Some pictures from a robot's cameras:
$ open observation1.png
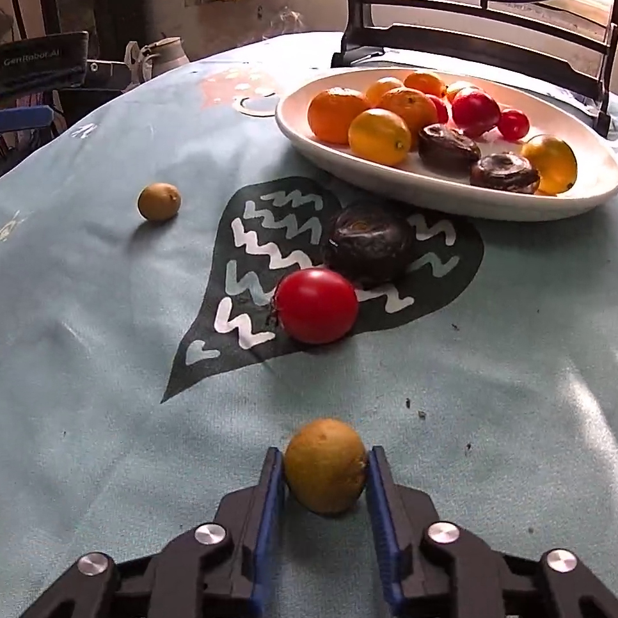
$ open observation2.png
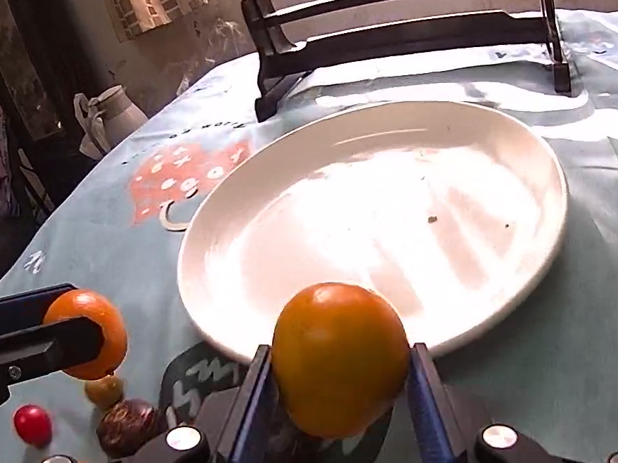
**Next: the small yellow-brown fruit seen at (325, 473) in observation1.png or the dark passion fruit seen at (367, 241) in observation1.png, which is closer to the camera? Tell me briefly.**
That would be the small yellow-brown fruit.

